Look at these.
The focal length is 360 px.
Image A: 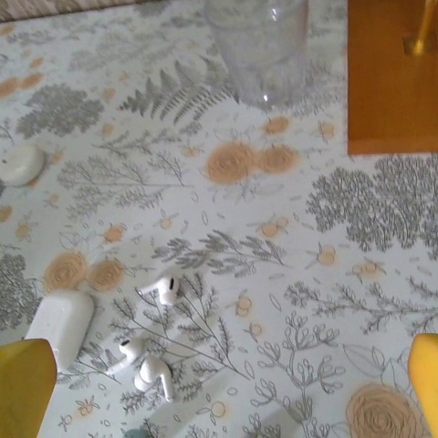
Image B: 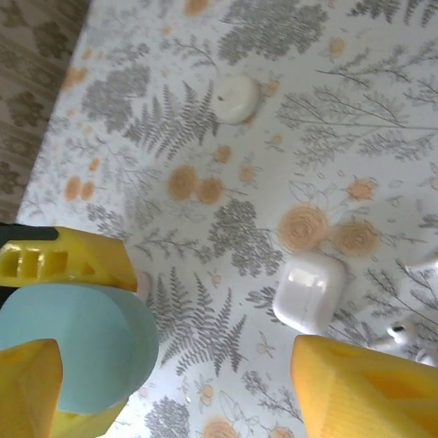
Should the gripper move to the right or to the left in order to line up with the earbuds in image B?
Right
